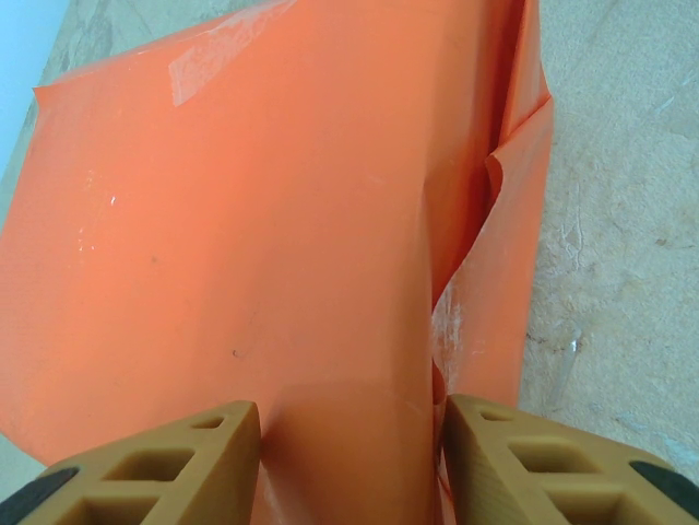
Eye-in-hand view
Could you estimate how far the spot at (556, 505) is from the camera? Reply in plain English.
58 millimeters, roughly.
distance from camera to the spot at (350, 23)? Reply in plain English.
It's roughly 94 millimeters from the lens.
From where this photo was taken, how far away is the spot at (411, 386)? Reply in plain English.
I'd estimate 75 millimeters.
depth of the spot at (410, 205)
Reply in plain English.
I'd estimate 80 millimeters.
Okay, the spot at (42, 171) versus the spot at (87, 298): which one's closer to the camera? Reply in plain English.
The spot at (87, 298).
